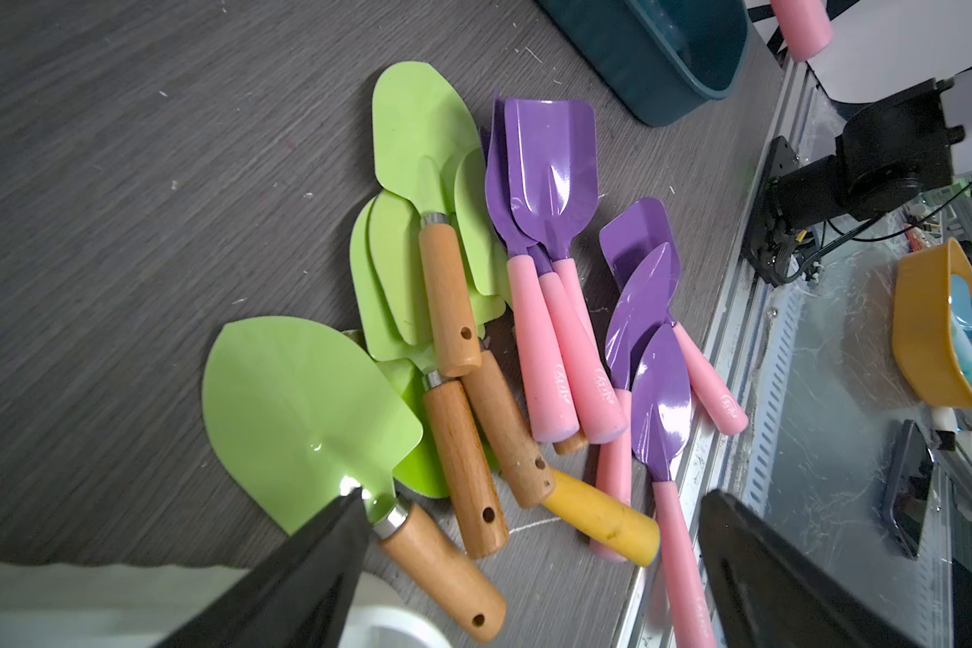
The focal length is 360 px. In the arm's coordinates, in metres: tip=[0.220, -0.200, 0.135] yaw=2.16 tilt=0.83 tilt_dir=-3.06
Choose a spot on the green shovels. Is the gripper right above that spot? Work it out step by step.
Green shovels: pixel (301, 403)
Where the gripper would land: (430, 463)
Offset right in the picture ≈ -0.060 m
Offset up in the picture ≈ 0.028 m
Picture right, in the arm's axes = (cos(yaw), sin(yaw)) = (cos(2.16), sin(2.16)) = (-0.556, 0.831)
Picture up, in the arm's axes = (-sin(yaw), cos(yaw)) = (-0.831, -0.556)
Move = offset right × picture right + offset up × picture up = -0.060 × (-0.556, 0.831) + 0.028 × (-0.831, -0.556) = (0.010, -0.065) m
Goal = tip + move = (0.220, -0.200) + (0.010, -0.065) = (0.230, -0.265) m
Length of the move = √(0.010² + (-0.065)²) = 0.066 m
Lined up (within 0.02 m)? 0.066 ≥ 0.02, so no
